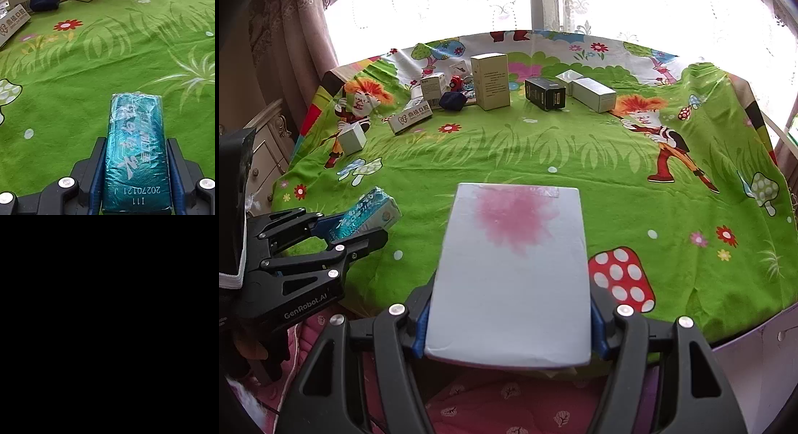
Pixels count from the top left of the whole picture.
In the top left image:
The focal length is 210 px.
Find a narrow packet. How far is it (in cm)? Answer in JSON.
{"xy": [137, 152], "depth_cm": 9.7}
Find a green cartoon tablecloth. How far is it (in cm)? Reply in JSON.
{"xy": [139, 43], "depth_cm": 23.3}
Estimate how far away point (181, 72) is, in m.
0.200
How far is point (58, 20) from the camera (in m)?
0.283
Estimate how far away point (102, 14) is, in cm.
29.0
